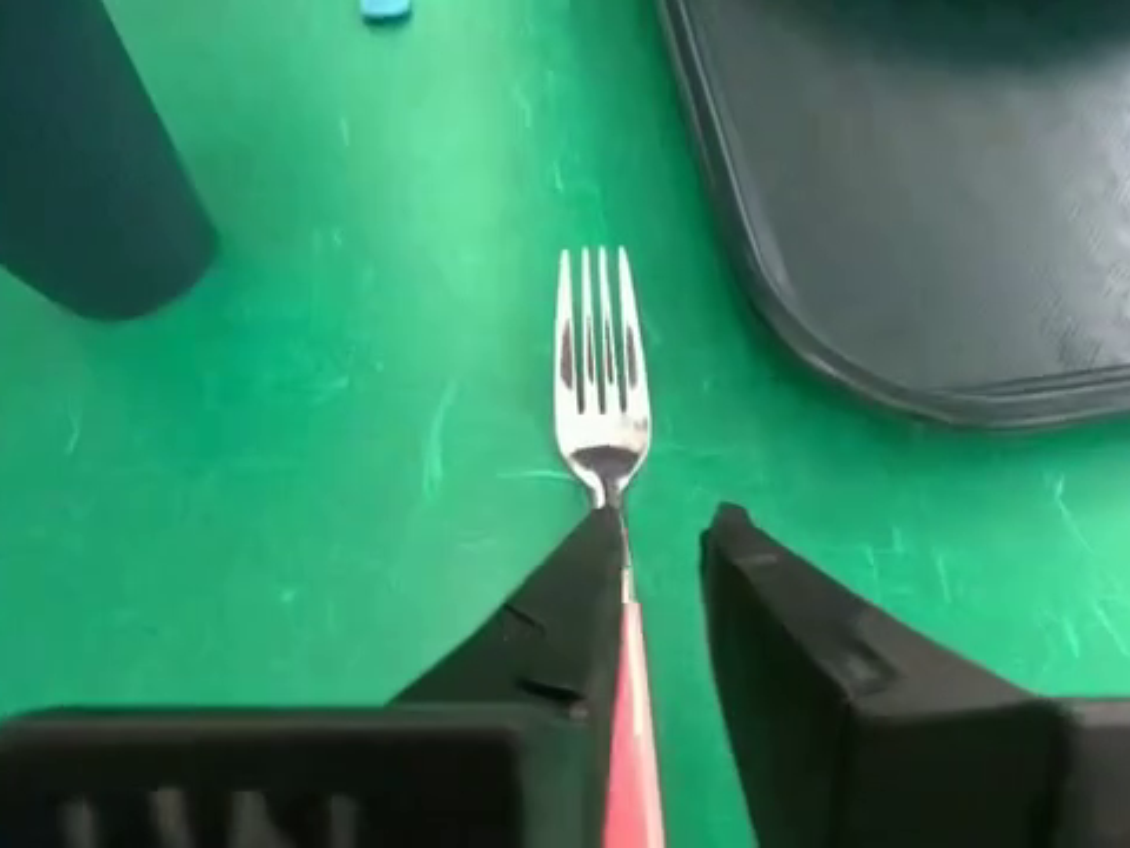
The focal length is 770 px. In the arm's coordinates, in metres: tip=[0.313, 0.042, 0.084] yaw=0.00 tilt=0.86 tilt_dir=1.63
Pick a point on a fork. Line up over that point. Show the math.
Fork: at (601, 399)
Where the gripper would land: (676, 676)
Offset right in the picture ≈ -0.018 m
Offset up in the picture ≈ 0.076 m
Picture right, in the arm's axes = (cos(yaw), sin(yaw)) = (cos(0.00), sin(0.00)) = (1.000, 0.000)
Picture up, in the arm's axes = (-sin(yaw), cos(yaw)) = (0.000, 1.000)
Move = offset right × picture right + offset up × picture up = -0.018 × (1.000, 0.000) + 0.076 × (0.000, 1.000) = (-0.018, 0.076) m
Target = tip + move = (0.313, 0.042) + (-0.018, 0.076) = (0.295, 0.118) m
Distance to move = √((-0.018)² + 0.076²) = 0.078 m
Already lined up (within 0.02 m)? 0.078 ≥ 0.02, so no
